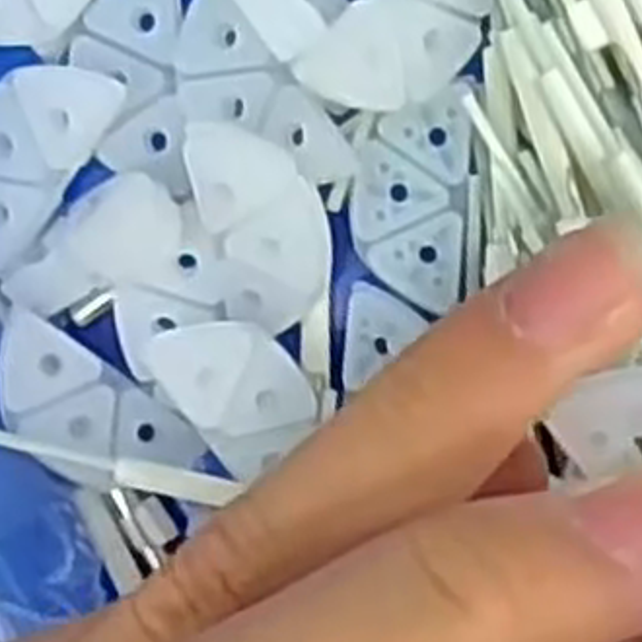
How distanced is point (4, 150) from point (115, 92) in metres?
0.021

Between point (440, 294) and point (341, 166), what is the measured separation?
0.092 feet

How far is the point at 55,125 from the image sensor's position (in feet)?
0.801

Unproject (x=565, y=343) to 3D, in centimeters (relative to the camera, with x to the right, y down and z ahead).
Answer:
(2.3, 0.2, 13.6)

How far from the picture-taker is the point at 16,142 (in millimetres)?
247

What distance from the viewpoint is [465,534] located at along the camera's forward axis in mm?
120

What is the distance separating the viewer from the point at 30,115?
0.802 ft

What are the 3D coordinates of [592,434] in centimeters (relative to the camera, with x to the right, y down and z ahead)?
(2.6, 1.1, 13.8)

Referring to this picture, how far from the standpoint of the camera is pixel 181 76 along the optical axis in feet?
0.814

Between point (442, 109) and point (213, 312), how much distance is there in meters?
0.052

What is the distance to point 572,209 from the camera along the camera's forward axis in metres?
0.230

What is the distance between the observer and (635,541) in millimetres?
126

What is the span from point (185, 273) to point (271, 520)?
0.114 m

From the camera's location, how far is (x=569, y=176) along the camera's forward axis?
23.1 centimetres

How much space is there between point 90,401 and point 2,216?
0.034 metres

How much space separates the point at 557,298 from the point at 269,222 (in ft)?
0.350

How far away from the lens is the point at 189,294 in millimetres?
249

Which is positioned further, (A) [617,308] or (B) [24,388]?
(B) [24,388]

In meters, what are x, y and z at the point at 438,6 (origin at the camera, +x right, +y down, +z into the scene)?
(0.019, -0.051, 0.235)
